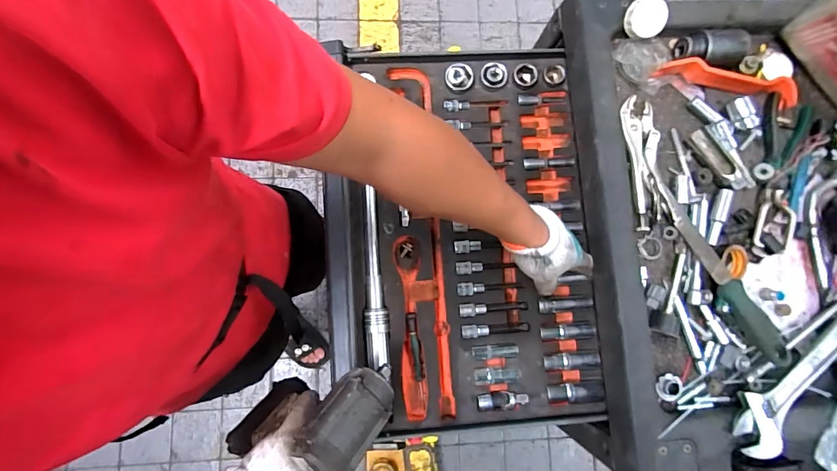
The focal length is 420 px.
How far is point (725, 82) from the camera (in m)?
0.542
